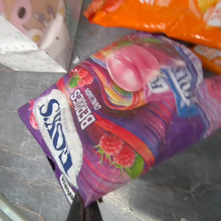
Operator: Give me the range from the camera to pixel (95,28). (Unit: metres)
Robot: Approx. 0.202m.
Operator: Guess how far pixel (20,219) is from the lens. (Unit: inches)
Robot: Approx. 7.6in.
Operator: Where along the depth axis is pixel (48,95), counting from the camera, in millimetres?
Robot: Approx. 111mm.
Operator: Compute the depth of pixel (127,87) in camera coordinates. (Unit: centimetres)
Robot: Approx. 10.4cm.
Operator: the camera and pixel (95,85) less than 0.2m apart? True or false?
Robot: True.
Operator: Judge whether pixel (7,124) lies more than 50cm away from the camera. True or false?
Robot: False.
